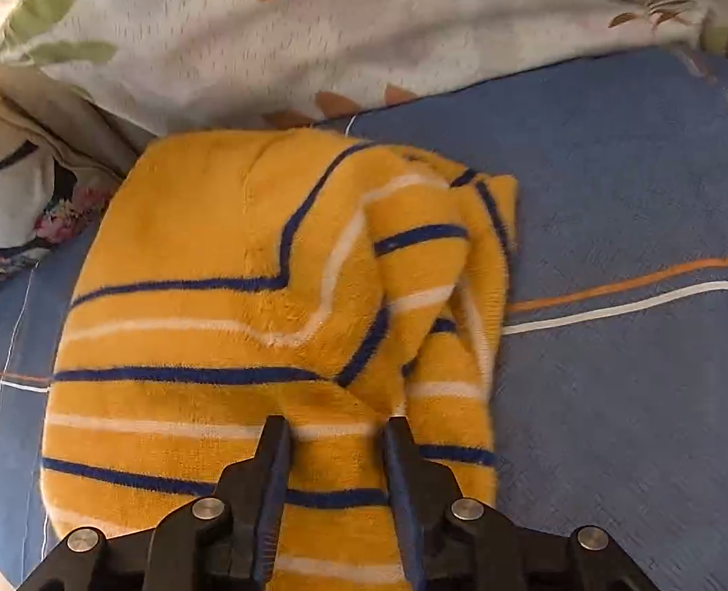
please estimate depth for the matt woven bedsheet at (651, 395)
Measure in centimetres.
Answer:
~11.5 cm
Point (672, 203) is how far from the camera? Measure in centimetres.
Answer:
~13.6 cm
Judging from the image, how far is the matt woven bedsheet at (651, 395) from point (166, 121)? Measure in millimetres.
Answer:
~329 mm
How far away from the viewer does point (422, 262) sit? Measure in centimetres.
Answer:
~12.9 cm
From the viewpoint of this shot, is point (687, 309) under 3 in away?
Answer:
No
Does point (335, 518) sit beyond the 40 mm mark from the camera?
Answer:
Yes
